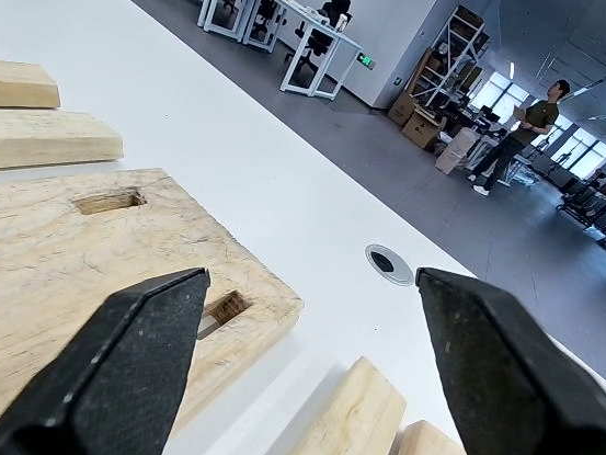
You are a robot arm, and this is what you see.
Give the depth of the surface at column 129, row 427 relative to the camera.
Answer: roughly 0.061 m
closer one? the surface at column 2, row 162 / the surface at column 80, row 295
Answer: the surface at column 80, row 295
How far is the surface at column 9, row 315 from me, looking through this camera?
Answer: roughly 0.116 m
Under 0.06 m from the camera, the surface at column 31, row 325? Yes or no?
Answer: no
Could you estimate how far the surface at column 351, row 193 is from the camera?
Answer: roughly 0.421 m
Distance between the surface at column 129, row 427 and the surface at column 2, row 162 please
Answer: roughly 0.211 m
How far into the scene is the surface at column 57, row 179, counting from the camera?
Answer: roughly 0.178 m
